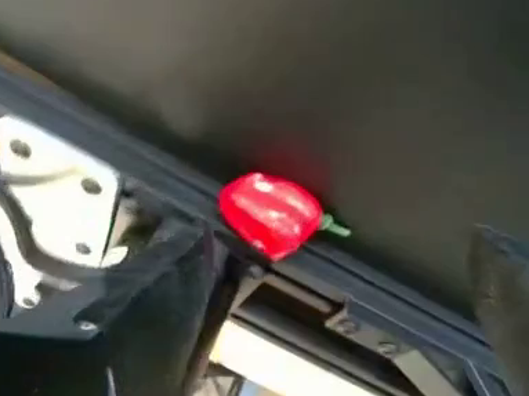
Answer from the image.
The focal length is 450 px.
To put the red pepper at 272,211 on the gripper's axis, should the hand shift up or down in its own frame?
It's down.
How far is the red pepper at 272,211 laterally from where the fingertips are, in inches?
It's 0.7 in left.
